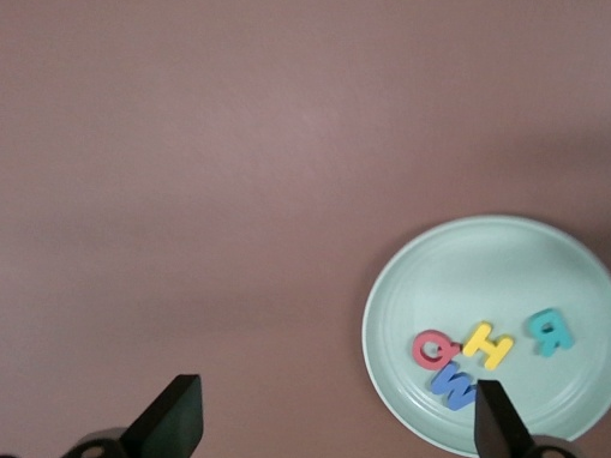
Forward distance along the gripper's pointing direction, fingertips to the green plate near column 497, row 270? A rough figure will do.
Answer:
0.20 metres
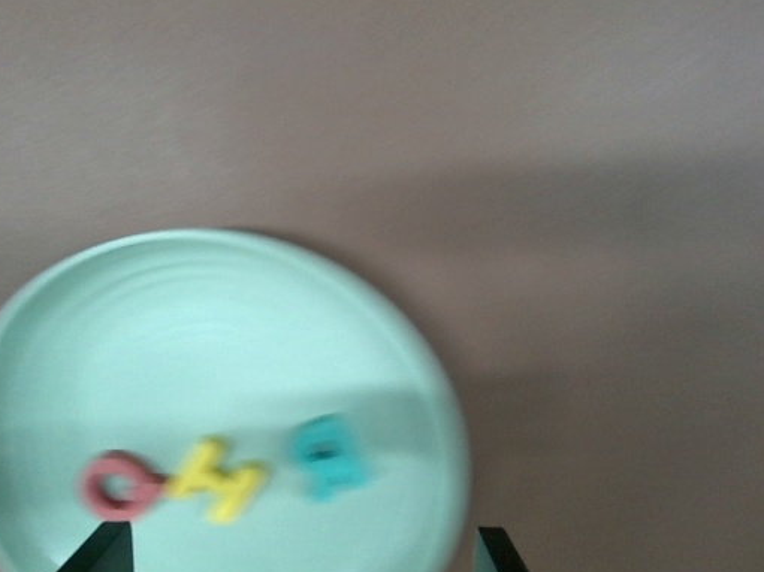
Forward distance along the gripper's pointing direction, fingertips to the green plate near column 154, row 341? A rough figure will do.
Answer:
0.08 metres
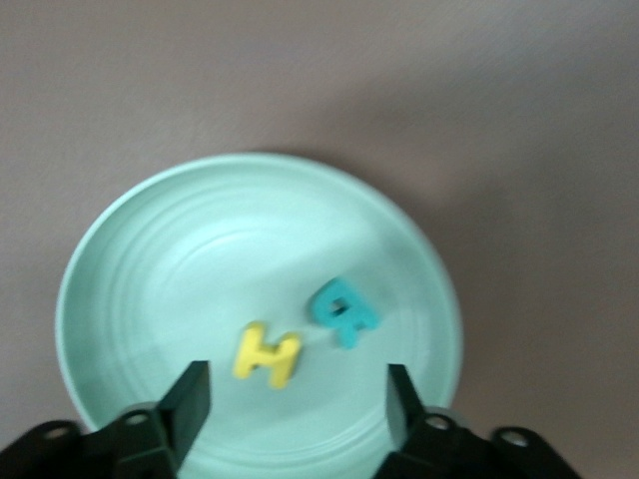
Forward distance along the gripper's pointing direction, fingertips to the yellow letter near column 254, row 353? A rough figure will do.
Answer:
0.04 metres
